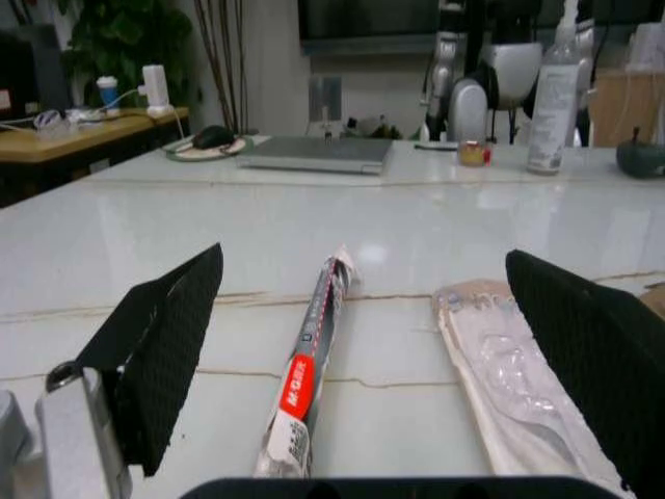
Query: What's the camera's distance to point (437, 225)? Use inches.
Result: I'd say 18.2 inches.
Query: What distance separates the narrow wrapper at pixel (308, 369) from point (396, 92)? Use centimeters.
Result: About 230.0 centimeters.
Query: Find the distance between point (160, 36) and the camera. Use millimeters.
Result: Its depth is about 2373 millimeters.
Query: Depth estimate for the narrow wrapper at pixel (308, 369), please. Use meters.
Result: Its depth is about 0.219 meters.
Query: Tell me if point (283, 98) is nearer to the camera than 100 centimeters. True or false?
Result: False.
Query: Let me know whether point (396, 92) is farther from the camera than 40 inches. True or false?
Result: True.
